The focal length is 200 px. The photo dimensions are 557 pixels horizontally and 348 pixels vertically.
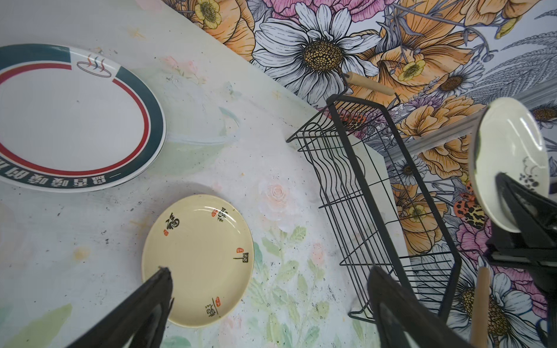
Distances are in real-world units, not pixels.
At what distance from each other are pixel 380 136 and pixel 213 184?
2.323ft

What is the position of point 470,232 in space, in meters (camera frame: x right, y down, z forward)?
(0.599, 0.169, 0.654)

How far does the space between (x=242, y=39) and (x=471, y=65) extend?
23.91 inches

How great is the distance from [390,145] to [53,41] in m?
0.987

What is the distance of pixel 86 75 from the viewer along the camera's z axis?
246 millimetres

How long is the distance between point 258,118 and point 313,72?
223 mm

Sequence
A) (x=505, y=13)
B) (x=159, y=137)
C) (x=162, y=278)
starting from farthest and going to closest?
(x=505, y=13) > (x=159, y=137) > (x=162, y=278)

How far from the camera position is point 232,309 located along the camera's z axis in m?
0.262

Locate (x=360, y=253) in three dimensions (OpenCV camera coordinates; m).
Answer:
(0.214, 0.194, 0.538)

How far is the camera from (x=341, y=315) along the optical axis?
42.6 centimetres

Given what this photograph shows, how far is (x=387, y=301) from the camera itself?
8.7 centimetres

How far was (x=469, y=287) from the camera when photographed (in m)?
0.627

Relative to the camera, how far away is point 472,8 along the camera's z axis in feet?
1.408

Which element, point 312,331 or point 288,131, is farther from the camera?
point 288,131

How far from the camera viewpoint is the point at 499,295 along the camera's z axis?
0.583 m

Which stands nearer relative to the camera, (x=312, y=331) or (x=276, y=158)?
(x=312, y=331)

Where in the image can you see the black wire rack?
(363, 186)

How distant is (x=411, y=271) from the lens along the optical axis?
0.689m
